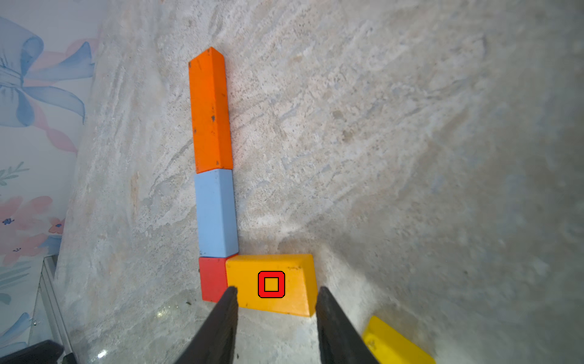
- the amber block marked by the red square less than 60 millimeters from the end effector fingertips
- yes
